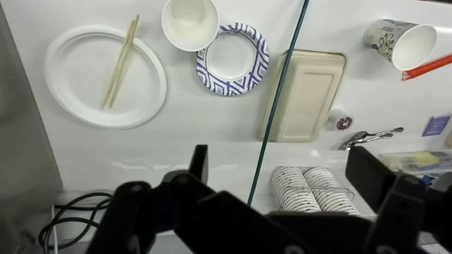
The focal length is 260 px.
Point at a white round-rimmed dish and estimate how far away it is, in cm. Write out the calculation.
Pixel: (233, 61)
Edge pixels: (209, 88), (258, 32)
Span in the image = √((258 − 209)² + (88 − 32)²) = 74 px
Real span ≈ 15.0 cm
Distance from the camera = focal length × real span / span in the image = 260 × 15.0 / 74 = 52.7 cm
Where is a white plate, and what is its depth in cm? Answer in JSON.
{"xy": [83, 50], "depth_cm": 49.6}
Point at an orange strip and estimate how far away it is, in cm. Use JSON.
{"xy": [433, 65], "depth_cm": 64.9}
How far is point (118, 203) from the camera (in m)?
0.10
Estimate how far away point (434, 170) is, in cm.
86.1
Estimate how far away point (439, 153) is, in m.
0.85
